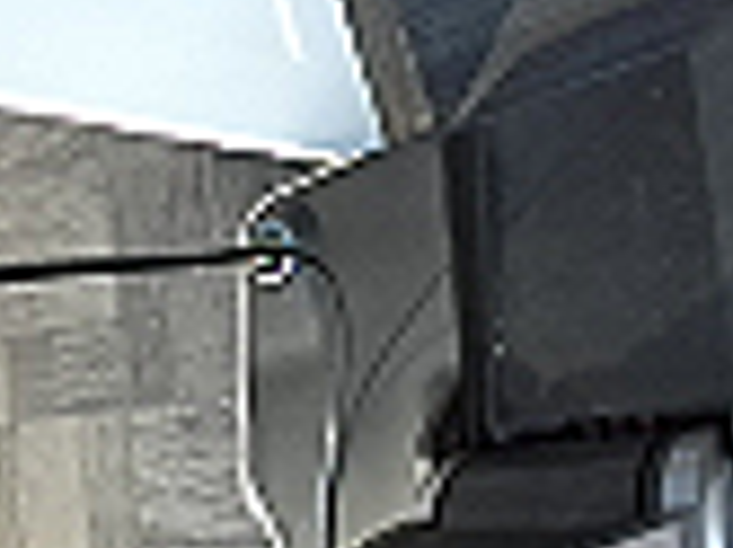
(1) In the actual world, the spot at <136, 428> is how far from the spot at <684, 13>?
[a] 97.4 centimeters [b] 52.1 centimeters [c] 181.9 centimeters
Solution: a
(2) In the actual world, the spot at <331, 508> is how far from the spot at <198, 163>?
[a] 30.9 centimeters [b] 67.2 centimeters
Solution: b
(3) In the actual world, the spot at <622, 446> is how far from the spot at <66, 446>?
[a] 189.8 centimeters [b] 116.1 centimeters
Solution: b
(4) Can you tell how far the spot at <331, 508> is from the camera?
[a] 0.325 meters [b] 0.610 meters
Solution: b
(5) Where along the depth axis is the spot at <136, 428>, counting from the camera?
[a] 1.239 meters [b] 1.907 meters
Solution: a
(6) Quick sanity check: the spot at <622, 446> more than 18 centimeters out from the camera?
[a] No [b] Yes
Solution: b
